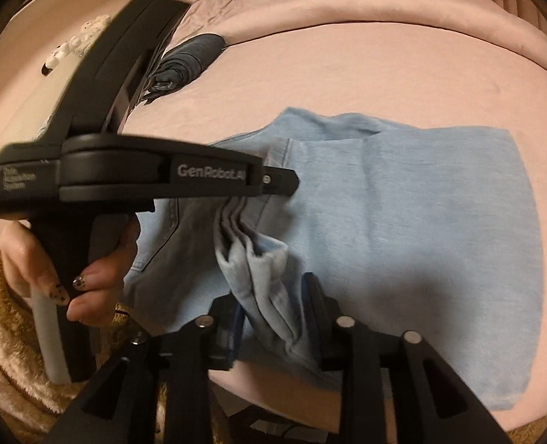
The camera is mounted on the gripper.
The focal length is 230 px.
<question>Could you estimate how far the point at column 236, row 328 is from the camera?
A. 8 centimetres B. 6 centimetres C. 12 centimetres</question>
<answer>A</answer>
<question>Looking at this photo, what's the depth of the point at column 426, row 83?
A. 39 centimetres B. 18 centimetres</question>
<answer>B</answer>
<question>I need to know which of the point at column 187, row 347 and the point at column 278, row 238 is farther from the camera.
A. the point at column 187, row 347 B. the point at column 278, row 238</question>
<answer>B</answer>
